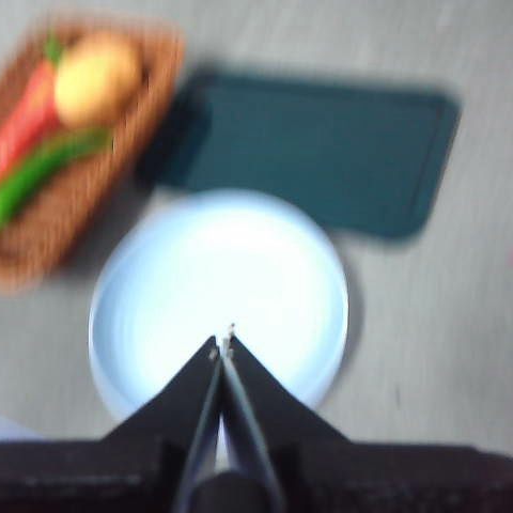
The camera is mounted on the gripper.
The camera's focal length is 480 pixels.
[request] left/right distance from the fingertips to the pepper at pixel (x=32, y=176)
Report lengths in centimeters.
[reply] Left 18 centimeters
[request] How far must the jaws travel forward to reach the level of the pepper at pixel (x=32, y=176), in centimeters?
[reply] 34 centimeters
